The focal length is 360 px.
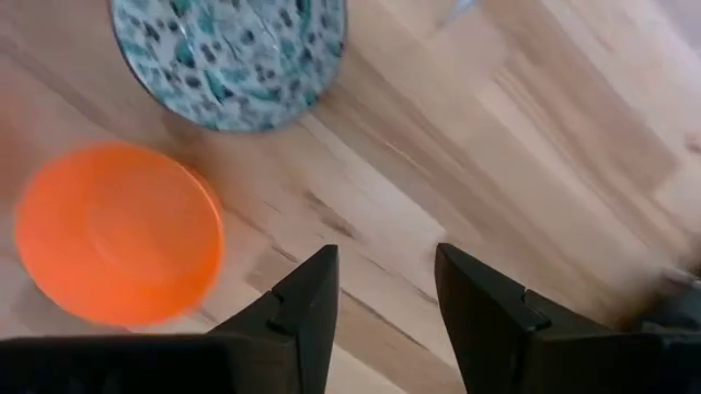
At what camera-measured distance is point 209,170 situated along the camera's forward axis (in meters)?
0.26

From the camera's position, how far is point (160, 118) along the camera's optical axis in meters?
0.25

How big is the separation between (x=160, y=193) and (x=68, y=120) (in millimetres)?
82

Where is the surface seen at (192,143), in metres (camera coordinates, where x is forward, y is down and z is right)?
(0.253, -0.039, -0.117)

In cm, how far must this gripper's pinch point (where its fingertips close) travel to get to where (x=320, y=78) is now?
12.9

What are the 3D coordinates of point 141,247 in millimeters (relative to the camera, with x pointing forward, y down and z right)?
(247, 35, -151)

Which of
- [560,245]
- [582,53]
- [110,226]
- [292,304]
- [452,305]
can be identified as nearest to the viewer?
[292,304]

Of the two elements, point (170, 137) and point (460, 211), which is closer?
point (170, 137)

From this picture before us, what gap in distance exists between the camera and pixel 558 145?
0.920ft

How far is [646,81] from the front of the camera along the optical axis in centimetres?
27.5

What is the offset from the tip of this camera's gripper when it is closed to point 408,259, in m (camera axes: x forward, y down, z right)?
(0.180, 0.032, 0.032)

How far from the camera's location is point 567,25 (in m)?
0.26

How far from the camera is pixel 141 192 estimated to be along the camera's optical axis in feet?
0.78

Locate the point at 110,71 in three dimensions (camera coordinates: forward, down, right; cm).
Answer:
(23.7, -8.6, -16.6)

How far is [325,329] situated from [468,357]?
34mm

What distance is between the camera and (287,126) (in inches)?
10.12

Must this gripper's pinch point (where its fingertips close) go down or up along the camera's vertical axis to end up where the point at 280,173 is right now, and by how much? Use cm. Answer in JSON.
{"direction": "up", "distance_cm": 3.7}

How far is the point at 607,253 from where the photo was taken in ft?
1.00

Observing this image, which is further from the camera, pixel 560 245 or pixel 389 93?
pixel 560 245

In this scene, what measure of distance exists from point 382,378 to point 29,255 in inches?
10.82

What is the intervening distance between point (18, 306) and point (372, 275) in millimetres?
271

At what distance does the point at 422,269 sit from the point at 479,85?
0.494ft

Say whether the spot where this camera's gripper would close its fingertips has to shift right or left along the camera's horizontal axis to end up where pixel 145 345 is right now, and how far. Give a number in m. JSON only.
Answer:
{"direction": "left", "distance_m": 0.032}

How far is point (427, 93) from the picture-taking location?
0.859 feet

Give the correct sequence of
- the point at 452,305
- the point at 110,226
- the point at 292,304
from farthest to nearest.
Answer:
the point at 110,226 → the point at 452,305 → the point at 292,304

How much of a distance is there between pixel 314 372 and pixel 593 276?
32.3 cm
